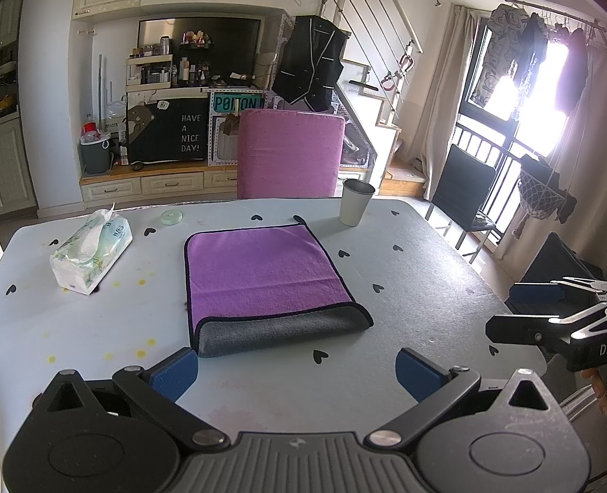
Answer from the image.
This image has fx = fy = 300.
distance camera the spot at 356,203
72.7 centimeters.
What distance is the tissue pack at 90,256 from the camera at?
Roughly 43.5 centimeters from the viewpoint.
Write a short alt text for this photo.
A robot gripper faces a partly rolled purple cloth on a white table in a bright, lived-in room.
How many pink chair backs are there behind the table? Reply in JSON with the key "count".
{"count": 1}
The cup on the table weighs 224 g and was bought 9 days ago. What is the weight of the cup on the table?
The cup on the table weighs 224 g.
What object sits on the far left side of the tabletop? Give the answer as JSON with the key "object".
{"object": "pack of tissues"}
